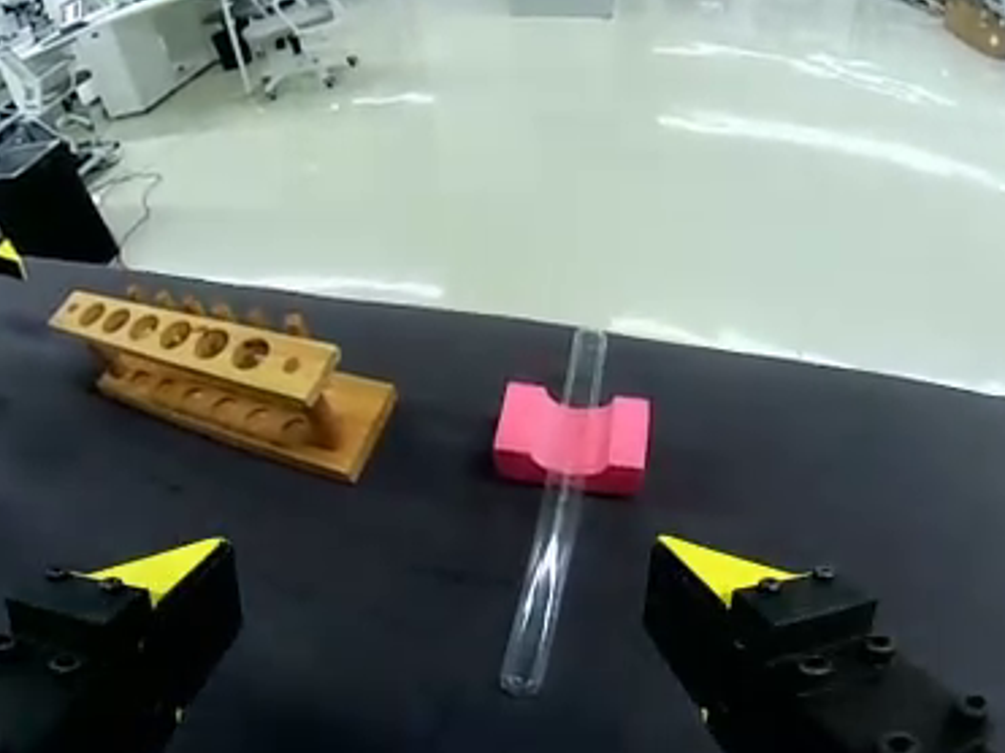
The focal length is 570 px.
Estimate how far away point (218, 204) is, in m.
2.138
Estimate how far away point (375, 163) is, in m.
2.170
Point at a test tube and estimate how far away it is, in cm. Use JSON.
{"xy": [562, 499], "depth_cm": 30.3}
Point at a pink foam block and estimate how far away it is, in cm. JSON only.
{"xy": [597, 445], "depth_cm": 29.4}
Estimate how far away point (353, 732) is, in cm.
22.8
